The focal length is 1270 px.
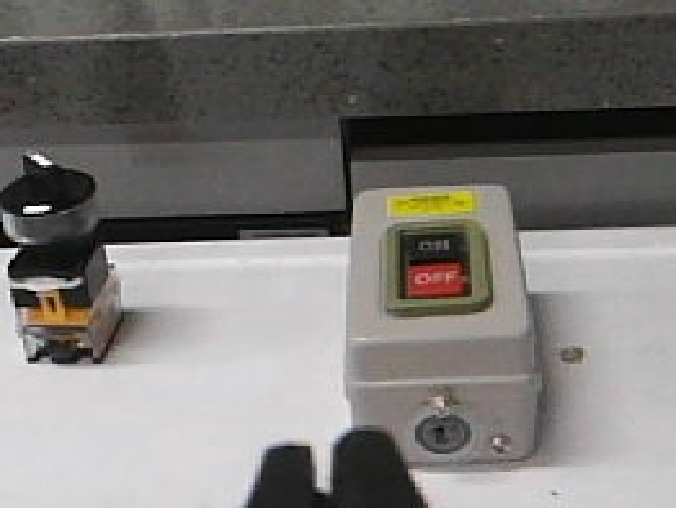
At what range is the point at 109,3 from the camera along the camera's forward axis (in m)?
0.528

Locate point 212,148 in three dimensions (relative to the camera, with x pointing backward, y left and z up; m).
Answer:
(-0.531, 0.053, 0.044)

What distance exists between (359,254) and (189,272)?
11.5 centimetres

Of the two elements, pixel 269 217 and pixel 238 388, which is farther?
pixel 269 217

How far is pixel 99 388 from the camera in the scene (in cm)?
45.2

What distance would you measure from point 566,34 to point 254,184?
0.482ft

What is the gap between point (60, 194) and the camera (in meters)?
0.443

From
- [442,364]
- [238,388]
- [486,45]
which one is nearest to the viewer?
[442,364]

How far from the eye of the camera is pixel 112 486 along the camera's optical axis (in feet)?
1.332

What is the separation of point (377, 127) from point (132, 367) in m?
0.142

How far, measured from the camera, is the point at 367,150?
1.724ft

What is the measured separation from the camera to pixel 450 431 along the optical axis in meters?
0.392

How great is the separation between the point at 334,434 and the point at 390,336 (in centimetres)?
5.6

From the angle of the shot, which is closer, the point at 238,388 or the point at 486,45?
the point at 238,388

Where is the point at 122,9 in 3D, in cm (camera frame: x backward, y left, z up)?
(-52.3, 9.0, 10.2)

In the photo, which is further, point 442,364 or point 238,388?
point 238,388

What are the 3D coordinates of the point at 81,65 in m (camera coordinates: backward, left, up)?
(-0.497, 0.101, 0.074)

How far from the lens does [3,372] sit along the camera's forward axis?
1.523 ft

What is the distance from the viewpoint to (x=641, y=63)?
0.481m

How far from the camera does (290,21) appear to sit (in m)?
0.492

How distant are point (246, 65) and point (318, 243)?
85mm

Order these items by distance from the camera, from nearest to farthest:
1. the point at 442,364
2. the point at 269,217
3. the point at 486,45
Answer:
the point at 442,364
the point at 486,45
the point at 269,217

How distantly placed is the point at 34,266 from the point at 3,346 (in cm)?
5.1
